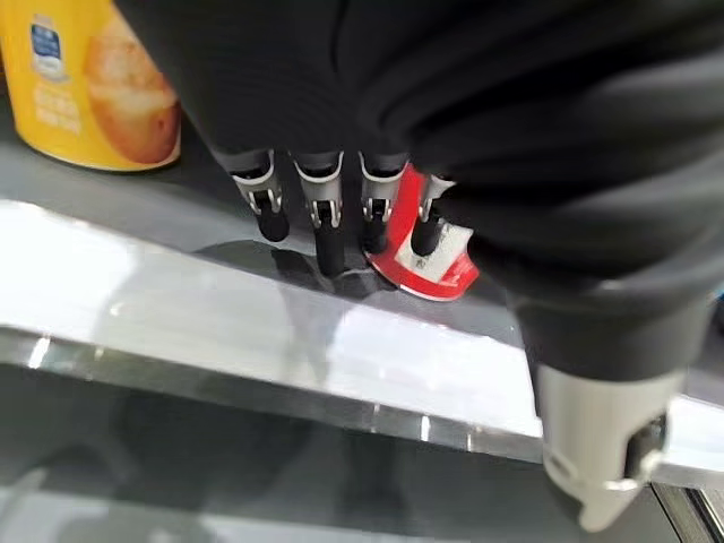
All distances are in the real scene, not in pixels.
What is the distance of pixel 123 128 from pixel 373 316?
0.431 ft

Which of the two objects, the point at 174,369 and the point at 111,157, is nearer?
the point at 174,369

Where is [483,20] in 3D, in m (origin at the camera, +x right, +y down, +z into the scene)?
(0.013, -0.031, 0.039)

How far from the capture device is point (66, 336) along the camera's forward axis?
10.4cm

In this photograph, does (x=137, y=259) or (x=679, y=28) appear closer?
(x=679, y=28)

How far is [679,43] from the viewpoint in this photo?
0.107 ft

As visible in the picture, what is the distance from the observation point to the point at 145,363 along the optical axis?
0.113 meters

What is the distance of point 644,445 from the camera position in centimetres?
6.4

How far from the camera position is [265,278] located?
0.125m

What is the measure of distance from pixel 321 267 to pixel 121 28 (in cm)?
11.7

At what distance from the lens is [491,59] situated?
0.136 ft

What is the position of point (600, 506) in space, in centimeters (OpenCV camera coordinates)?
(5.0, 4.5, 7.5)

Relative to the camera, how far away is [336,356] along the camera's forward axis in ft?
0.424

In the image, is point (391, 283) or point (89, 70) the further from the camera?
point (391, 283)

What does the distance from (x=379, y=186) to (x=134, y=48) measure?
0.106m

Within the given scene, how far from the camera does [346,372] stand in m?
0.130

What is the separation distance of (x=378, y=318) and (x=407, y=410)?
0.038 metres
